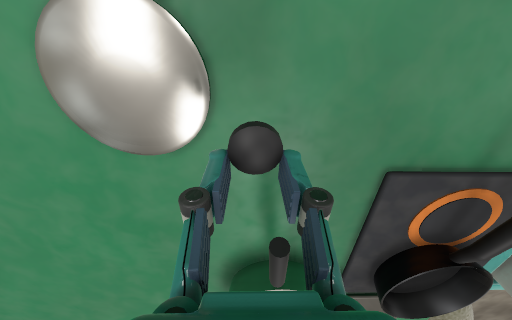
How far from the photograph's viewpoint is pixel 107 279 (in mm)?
376

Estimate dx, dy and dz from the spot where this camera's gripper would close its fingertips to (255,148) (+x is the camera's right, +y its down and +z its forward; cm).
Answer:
(0.0, -1.8, -1.0)

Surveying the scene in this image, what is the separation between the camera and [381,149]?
24.4 cm

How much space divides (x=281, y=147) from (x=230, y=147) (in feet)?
0.105

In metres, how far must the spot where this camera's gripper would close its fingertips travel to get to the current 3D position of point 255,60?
0.115

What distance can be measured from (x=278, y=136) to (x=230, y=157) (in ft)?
0.110

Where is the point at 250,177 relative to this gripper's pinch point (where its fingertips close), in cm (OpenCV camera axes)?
(-0.6, 1.1, 12.5)

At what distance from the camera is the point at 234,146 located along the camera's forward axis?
0.421 feet

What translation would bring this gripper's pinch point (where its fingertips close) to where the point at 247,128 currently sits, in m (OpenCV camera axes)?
(-0.005, -0.030, -0.011)

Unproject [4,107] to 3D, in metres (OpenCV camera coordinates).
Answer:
(-0.251, -0.052, 0.208)

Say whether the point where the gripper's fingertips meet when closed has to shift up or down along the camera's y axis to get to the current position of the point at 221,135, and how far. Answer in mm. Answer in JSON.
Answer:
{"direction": "up", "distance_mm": 38}

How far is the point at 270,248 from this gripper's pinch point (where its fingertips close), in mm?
111

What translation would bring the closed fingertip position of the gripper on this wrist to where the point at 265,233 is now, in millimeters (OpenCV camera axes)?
(15, 101, 182)

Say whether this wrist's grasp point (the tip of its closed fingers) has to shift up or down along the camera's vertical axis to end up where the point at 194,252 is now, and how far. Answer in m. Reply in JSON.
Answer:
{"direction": "down", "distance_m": 0.023}

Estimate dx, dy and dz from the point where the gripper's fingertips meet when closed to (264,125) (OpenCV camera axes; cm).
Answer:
(0.6, -3.2, -0.8)

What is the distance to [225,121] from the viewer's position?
8.71 inches

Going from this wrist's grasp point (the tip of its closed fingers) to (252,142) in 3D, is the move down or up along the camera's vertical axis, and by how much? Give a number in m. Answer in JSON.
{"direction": "up", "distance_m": 0.021}

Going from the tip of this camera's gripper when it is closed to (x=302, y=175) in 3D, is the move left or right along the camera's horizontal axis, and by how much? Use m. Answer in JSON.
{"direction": "right", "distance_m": 0.027}

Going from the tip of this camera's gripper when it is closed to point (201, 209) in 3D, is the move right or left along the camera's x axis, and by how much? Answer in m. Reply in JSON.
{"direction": "left", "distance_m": 0.024}

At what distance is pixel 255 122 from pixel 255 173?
0.034m
